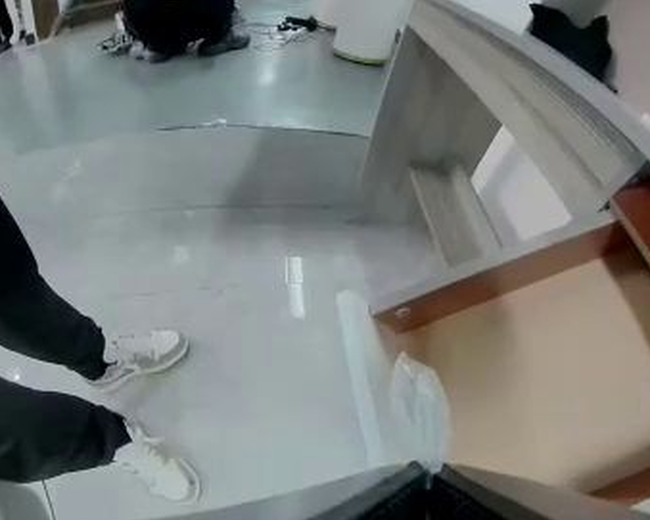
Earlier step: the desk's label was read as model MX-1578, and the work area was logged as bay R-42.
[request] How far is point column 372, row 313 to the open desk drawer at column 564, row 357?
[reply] I'd say 154 mm.
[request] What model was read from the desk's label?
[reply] MX-1578
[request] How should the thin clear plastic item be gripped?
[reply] Gently, pinching it lightly.
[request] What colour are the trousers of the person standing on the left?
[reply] The trousers are black.
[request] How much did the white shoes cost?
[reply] Can't tell from the photo.
